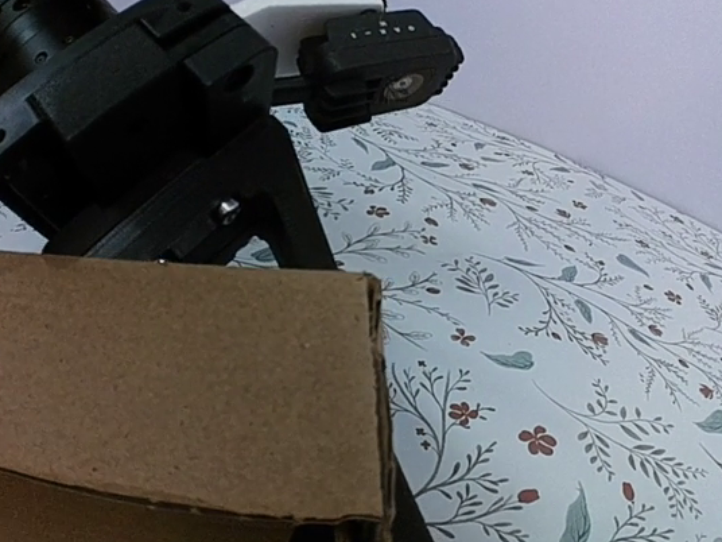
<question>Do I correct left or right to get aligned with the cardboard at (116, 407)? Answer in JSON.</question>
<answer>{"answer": "left"}</answer>
